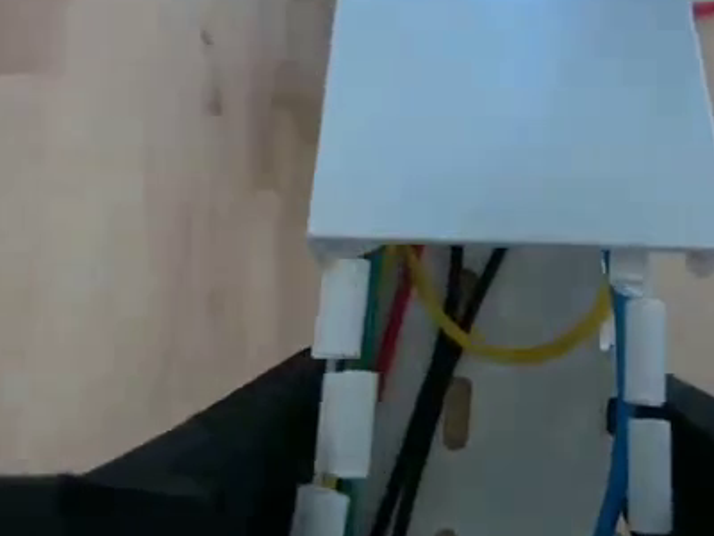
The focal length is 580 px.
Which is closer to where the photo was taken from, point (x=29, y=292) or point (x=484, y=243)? point (x=484, y=243)
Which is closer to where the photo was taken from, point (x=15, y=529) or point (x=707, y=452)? point (x=15, y=529)
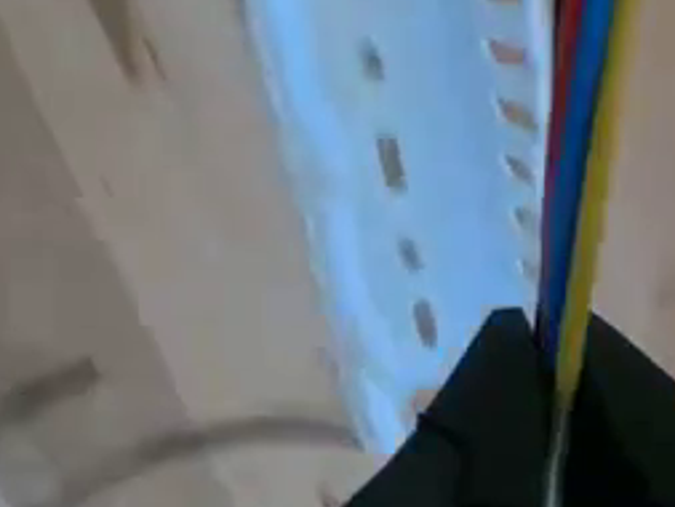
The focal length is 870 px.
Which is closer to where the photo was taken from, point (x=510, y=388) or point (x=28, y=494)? point (x=510, y=388)
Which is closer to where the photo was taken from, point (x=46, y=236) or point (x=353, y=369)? point (x=46, y=236)
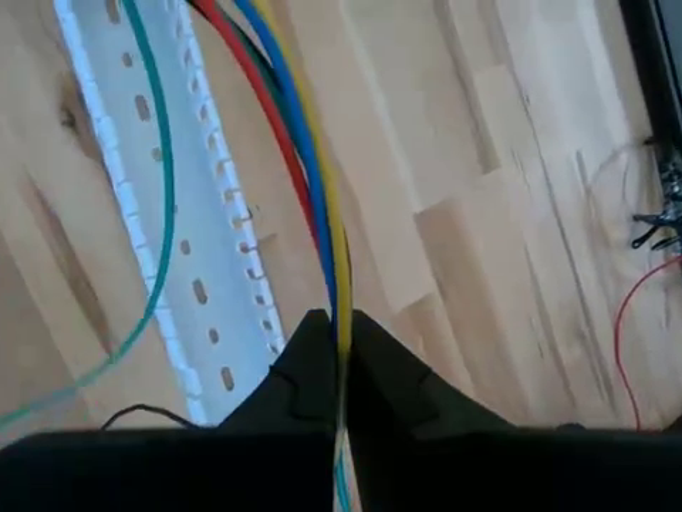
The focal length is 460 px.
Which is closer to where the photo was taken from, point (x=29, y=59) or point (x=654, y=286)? point (x=29, y=59)
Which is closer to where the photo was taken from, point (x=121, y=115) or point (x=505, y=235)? point (x=121, y=115)
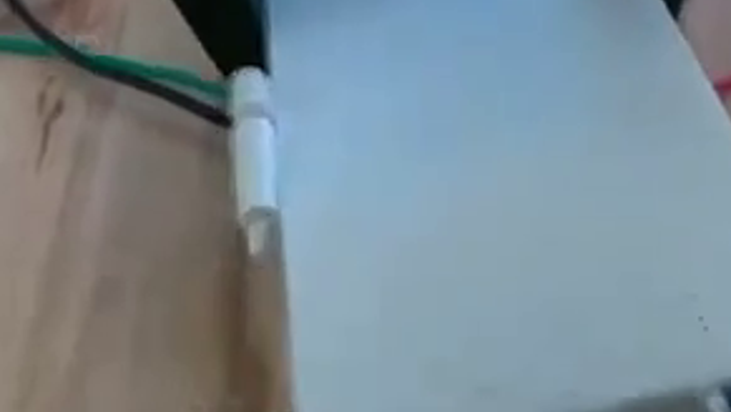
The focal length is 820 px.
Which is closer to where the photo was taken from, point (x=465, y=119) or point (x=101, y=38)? point (x=465, y=119)
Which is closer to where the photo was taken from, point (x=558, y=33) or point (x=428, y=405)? point (x=428, y=405)
